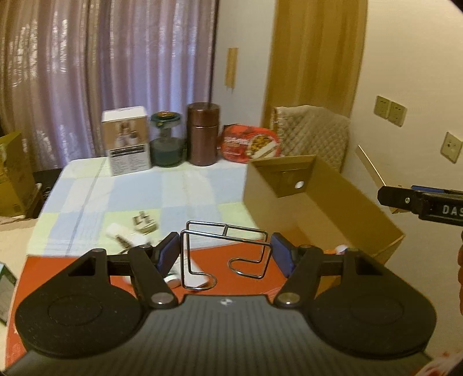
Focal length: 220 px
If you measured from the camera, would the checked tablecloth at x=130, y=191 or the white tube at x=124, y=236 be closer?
white tube
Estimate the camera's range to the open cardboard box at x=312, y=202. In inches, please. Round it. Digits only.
24
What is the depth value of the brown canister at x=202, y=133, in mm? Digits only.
673
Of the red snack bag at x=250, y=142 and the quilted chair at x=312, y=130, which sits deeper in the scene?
quilted chair
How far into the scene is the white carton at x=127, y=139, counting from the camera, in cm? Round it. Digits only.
59
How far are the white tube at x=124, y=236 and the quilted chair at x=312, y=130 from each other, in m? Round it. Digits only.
0.80
